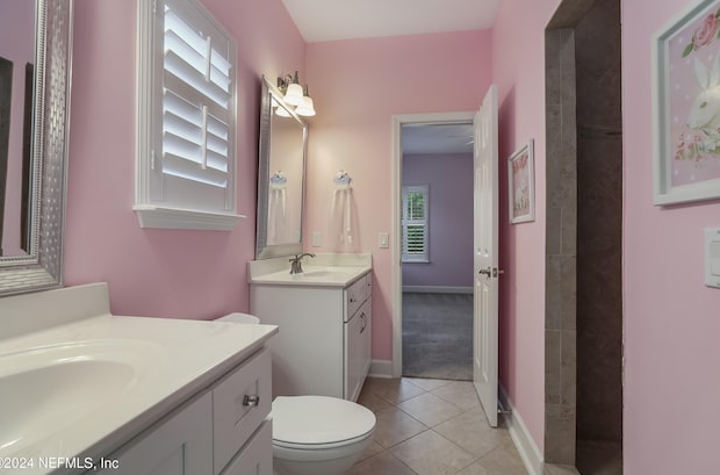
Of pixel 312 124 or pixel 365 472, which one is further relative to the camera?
pixel 312 124

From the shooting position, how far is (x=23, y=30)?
0.83 m

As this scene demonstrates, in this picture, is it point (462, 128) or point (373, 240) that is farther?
point (462, 128)

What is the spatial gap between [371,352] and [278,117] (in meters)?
1.89

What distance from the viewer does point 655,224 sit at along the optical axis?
32.1 inches

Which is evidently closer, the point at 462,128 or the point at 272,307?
the point at 272,307

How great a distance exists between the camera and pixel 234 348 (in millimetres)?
751

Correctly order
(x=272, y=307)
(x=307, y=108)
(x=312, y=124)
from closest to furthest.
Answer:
(x=272, y=307), (x=307, y=108), (x=312, y=124)

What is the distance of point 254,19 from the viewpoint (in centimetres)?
205

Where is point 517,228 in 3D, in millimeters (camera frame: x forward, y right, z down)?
(1965, 917, -54)

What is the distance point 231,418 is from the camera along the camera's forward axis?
0.73 metres

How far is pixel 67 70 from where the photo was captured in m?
0.93

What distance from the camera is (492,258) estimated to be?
6.38ft

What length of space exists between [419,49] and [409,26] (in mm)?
190

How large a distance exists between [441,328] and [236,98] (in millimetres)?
3392

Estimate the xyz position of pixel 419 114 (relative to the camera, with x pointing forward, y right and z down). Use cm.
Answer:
(273, 48, -99)

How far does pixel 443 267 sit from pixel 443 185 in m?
1.59

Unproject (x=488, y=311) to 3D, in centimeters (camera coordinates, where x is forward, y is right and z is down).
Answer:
(204, 78, 45)

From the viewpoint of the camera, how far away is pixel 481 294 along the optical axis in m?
2.26

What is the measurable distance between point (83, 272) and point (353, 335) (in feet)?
4.55

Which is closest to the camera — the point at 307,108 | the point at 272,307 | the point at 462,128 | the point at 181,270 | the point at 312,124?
the point at 181,270

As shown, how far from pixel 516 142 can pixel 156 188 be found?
1859 millimetres

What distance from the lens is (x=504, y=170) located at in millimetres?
2311
